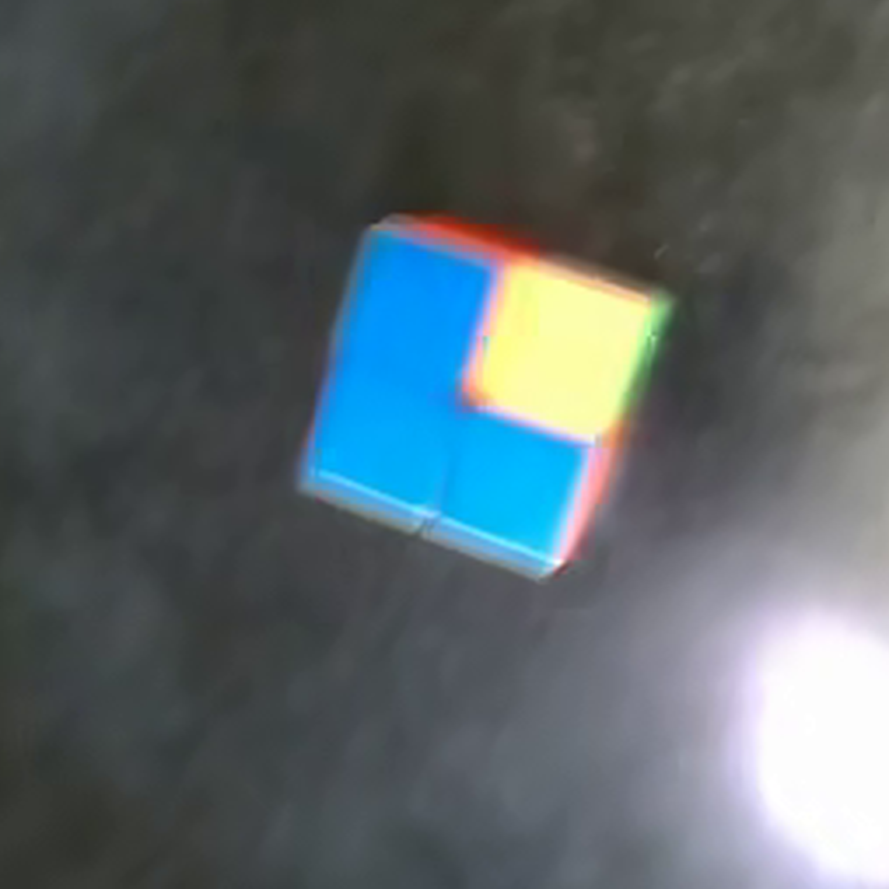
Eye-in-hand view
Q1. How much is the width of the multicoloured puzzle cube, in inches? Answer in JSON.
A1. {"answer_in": 2.2}

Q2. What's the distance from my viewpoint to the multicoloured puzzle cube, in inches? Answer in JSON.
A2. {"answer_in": 8.1}

